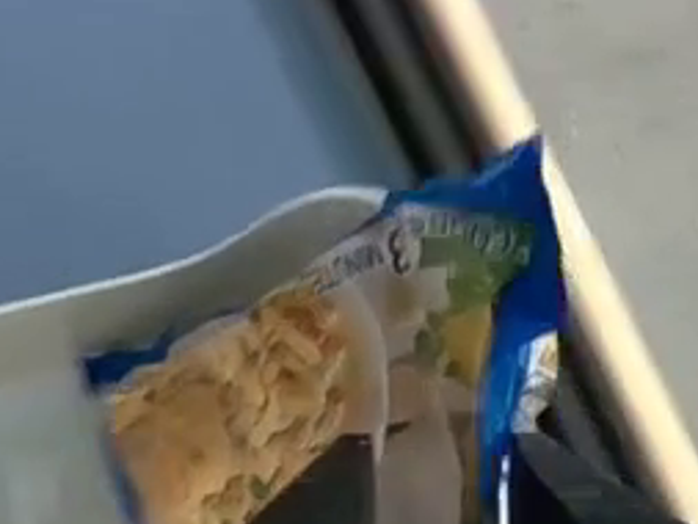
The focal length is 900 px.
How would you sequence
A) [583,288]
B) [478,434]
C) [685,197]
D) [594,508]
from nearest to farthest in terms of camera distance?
[594,508]
[478,434]
[583,288]
[685,197]

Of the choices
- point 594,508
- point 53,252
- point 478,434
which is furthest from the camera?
point 53,252

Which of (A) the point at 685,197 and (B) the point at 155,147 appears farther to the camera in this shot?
(A) the point at 685,197

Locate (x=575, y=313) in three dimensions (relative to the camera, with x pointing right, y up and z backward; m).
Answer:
(0.063, -0.014, -0.247)

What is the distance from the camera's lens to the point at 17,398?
20.9 centimetres

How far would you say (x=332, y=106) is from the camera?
9.92 inches

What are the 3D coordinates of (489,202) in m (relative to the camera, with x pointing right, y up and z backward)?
(0.018, 0.007, -0.112)

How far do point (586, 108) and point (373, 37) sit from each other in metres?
1.07

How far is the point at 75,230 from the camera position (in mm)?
225

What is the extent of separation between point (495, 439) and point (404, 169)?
15.4cm

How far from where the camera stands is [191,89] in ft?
0.79

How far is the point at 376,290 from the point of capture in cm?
12.4

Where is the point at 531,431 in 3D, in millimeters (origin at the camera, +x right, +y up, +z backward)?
(21, -20, -104)

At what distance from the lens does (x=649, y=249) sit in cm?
124.1

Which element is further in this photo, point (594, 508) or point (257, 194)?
point (257, 194)

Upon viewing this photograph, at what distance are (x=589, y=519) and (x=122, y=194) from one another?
175mm

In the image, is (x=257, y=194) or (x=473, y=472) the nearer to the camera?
(x=473, y=472)

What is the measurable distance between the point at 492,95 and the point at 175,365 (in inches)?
5.22

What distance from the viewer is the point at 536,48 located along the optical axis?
126.4 cm

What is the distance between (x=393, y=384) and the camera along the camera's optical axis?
0.394ft

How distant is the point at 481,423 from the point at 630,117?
125.5cm

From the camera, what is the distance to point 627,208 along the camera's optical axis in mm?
1246

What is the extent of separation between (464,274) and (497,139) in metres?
0.14
